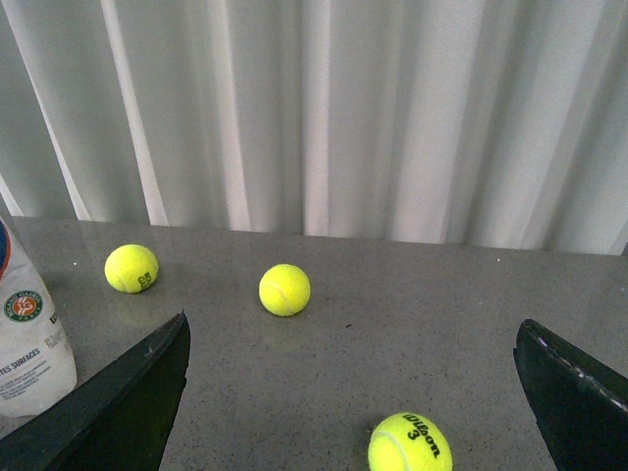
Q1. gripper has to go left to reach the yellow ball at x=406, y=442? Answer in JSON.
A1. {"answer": false}

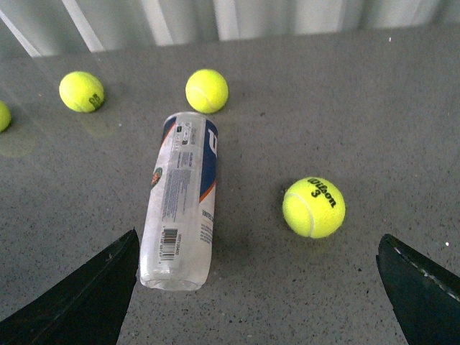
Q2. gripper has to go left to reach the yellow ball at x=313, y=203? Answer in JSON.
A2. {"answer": false}

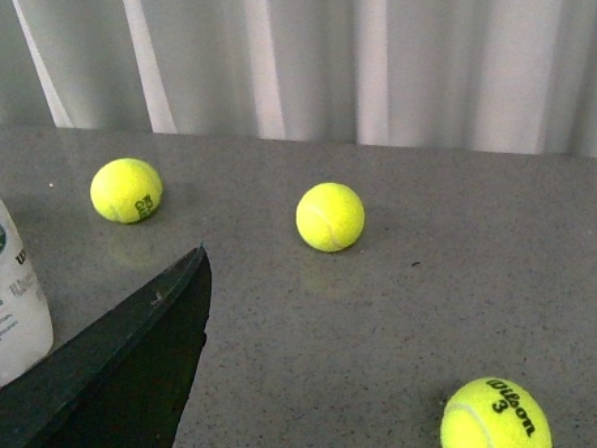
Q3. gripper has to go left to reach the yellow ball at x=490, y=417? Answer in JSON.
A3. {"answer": false}

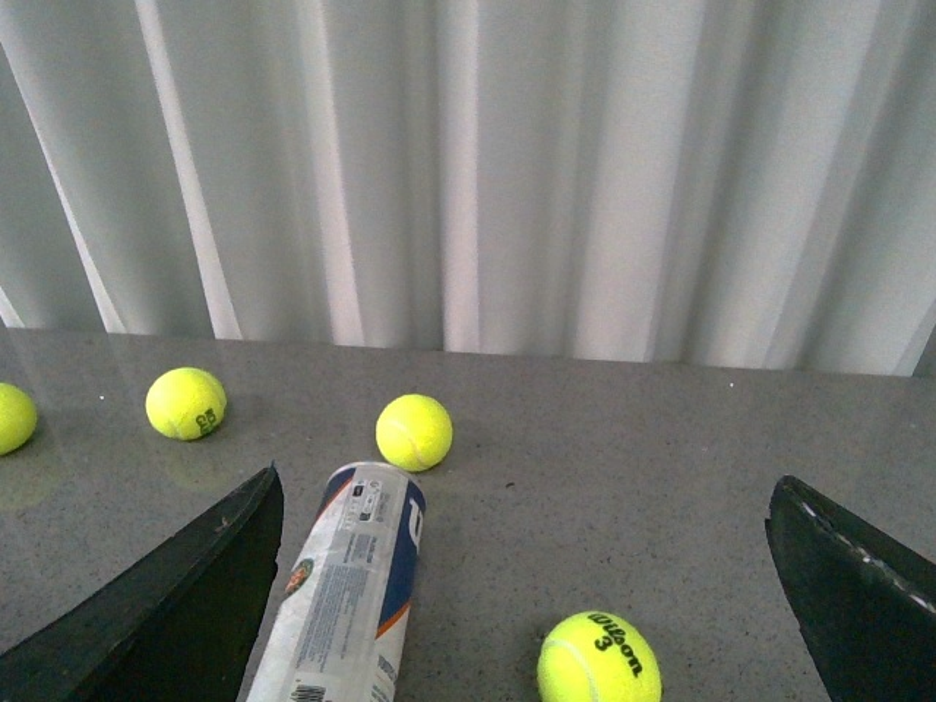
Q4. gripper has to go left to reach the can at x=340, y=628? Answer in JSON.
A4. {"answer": true}

